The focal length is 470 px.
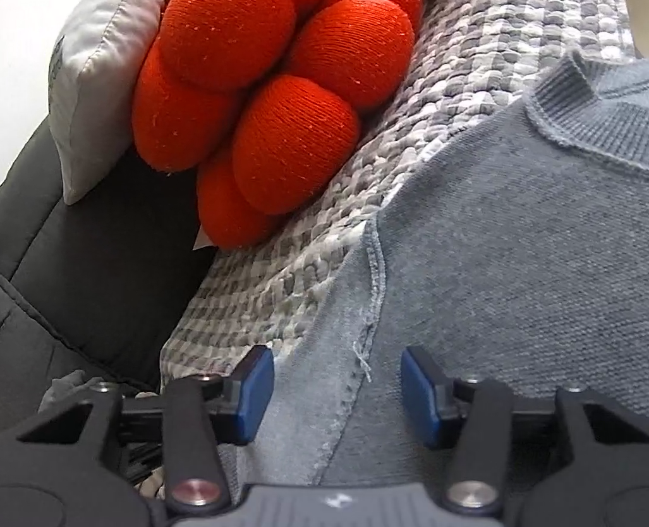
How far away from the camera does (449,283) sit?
0.546 ft

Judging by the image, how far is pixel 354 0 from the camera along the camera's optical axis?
37.6 cm

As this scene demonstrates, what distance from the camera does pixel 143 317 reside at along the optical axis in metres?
0.623

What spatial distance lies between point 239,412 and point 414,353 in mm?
55

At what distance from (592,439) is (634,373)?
0.041 m

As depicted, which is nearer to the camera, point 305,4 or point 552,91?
point 552,91

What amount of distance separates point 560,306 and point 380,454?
7.7 cm

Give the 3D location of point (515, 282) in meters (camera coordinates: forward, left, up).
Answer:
(0.140, -0.060, -0.006)

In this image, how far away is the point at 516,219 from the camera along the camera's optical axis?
0.152m

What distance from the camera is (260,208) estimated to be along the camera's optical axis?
429mm

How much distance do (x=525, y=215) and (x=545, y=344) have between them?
0.165 ft

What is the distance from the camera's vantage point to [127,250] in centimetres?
63.0

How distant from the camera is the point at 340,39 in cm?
36.6

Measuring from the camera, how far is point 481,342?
140mm

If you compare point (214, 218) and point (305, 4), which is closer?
point (305, 4)

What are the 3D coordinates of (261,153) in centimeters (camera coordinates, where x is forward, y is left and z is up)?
(39.3, 5.4, 9.4)

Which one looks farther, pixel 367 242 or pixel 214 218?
pixel 214 218
